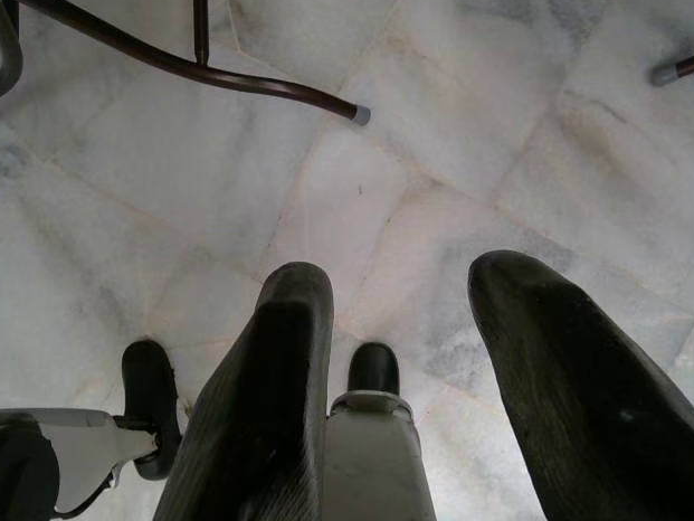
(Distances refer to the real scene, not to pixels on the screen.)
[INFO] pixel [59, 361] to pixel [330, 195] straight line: 47 cm
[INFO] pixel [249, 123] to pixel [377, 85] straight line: 20 cm
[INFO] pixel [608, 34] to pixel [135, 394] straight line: 84 cm
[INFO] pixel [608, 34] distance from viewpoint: 65 cm
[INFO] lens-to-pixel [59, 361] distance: 68 cm
